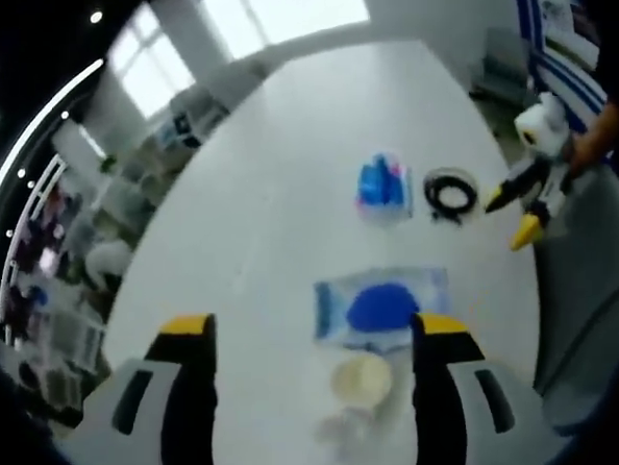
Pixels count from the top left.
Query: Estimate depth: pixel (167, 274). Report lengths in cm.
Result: roughly 53.7 cm
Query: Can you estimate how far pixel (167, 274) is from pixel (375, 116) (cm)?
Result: roughly 78.6 cm
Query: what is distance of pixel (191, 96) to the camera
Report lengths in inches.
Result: roughly 68.9 in
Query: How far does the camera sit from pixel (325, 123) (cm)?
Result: roughly 66.1 cm
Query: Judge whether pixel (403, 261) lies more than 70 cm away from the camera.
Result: nope
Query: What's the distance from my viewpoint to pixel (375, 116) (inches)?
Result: roughly 23.6 in
